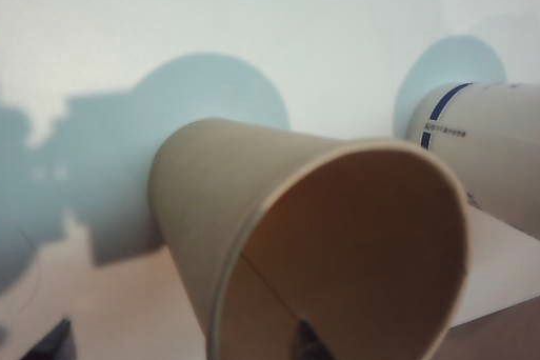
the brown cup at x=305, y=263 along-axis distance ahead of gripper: 0.067 metres
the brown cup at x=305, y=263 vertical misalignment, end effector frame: 0.041 metres down
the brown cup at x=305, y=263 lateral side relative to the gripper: Right
